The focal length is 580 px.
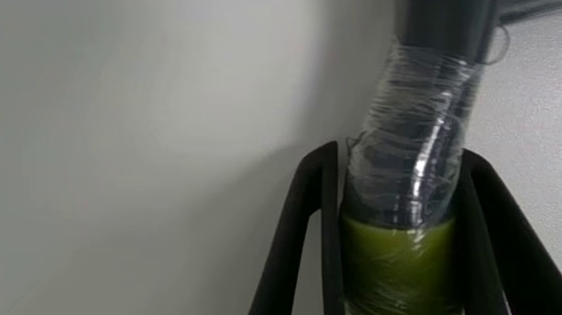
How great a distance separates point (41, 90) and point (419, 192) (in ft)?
0.28

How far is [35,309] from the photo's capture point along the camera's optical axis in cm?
14.2

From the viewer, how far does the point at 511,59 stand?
0.389 ft

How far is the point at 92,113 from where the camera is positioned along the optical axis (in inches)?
5.23

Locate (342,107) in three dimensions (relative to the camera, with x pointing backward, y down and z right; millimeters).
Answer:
(-125, -11, 14)

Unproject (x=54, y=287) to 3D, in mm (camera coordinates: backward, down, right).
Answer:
(-141, 31, -53)

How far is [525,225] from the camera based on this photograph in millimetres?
92

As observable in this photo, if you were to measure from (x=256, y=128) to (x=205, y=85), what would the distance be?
14 mm

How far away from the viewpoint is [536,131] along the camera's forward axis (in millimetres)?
120

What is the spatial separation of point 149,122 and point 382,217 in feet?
0.20

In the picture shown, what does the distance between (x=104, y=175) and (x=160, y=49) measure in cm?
3.1

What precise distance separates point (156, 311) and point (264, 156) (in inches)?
1.80

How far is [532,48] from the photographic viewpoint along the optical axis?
0.12 meters

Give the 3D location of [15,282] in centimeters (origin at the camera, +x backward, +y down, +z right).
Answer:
(-14.2, 3.0, -6.2)

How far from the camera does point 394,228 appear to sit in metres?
0.10

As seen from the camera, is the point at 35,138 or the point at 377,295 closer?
the point at 377,295

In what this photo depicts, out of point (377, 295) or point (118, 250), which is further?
point (118, 250)

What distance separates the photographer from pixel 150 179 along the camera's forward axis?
0.13m

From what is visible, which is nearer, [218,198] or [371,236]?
[371,236]

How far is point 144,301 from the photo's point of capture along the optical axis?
0.454ft

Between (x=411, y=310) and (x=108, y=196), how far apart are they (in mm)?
74
